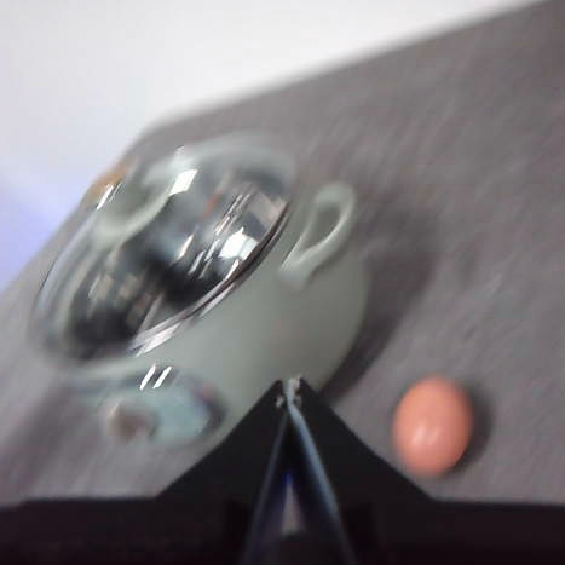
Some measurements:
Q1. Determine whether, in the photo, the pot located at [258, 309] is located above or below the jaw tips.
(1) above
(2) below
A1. (1)

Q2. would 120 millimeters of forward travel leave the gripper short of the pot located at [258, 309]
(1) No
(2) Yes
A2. (2)

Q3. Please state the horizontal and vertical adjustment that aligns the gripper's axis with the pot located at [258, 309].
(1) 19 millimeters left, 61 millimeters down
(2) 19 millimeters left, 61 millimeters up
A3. (1)

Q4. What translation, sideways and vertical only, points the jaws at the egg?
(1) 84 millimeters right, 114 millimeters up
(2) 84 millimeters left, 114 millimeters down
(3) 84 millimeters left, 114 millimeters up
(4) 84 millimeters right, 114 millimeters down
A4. (4)

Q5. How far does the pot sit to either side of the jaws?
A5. 19 millimeters left.

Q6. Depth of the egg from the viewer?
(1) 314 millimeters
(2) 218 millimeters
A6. (1)

